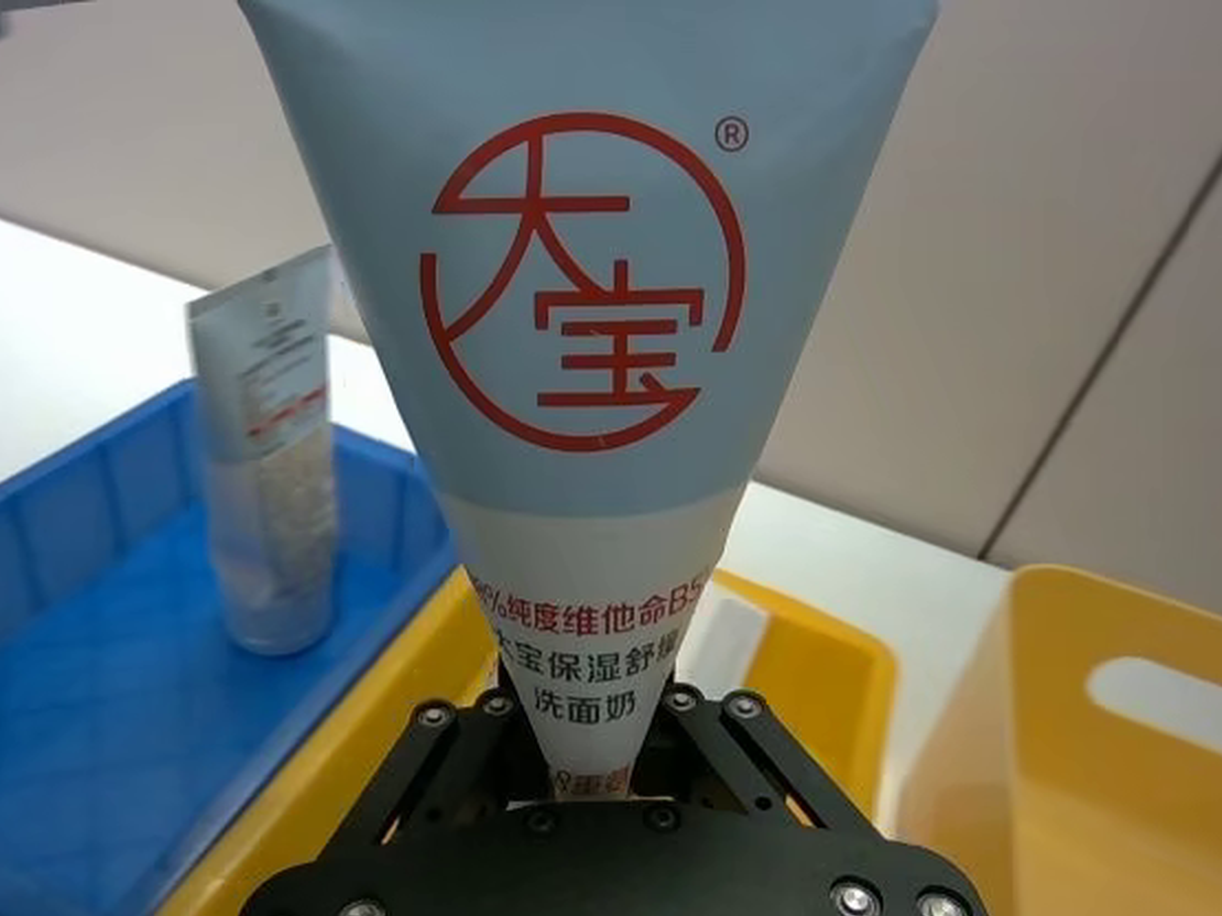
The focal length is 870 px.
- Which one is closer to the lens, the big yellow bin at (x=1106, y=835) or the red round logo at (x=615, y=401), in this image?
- It looks like the red round logo is nearer.
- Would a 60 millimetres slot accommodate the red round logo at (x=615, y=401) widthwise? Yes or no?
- yes
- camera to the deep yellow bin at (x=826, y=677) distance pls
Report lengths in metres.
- Roughly 0.374 metres from the viewpoint.
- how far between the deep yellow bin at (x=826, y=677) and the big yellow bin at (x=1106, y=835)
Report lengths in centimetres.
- It comes to 15.5 centimetres.
